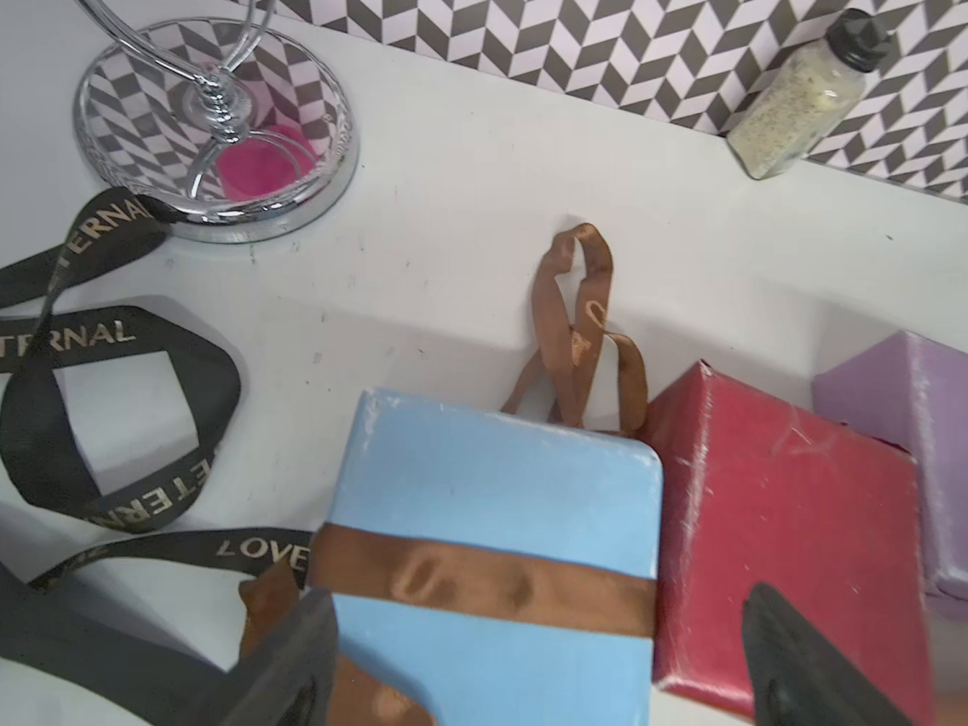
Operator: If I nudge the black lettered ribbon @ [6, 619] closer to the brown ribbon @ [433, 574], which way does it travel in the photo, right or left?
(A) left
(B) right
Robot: (B)
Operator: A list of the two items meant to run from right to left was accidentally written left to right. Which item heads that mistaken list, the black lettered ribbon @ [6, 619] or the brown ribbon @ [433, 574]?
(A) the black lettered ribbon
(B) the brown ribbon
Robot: (A)
